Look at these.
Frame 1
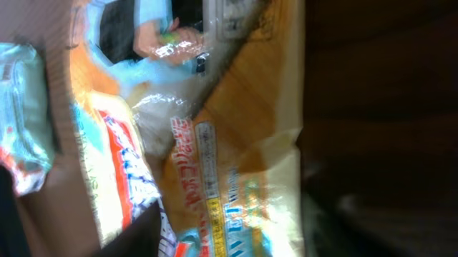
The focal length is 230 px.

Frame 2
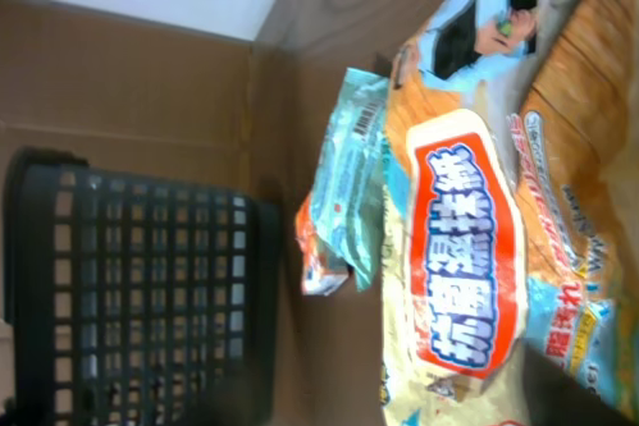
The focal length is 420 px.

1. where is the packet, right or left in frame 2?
right
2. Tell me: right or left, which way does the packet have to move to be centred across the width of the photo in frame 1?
right
